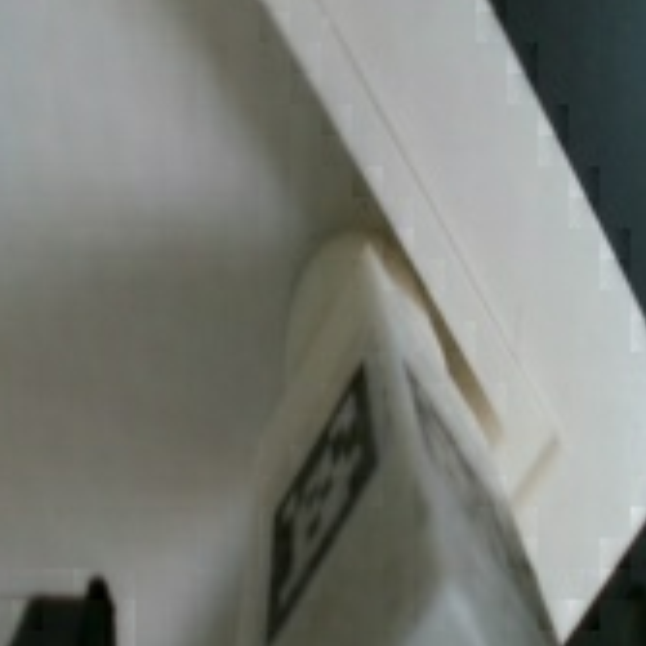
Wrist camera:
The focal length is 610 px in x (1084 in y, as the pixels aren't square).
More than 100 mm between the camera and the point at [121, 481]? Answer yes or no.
Yes
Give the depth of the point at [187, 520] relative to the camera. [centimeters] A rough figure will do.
The depth is 15 cm.
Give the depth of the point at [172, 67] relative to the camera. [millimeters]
Approximately 128 mm.
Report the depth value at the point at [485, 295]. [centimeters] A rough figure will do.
That's 11 cm.
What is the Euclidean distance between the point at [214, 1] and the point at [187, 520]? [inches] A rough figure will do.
About 3 in, straight-line.
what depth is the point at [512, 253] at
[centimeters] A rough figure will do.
That's 11 cm.
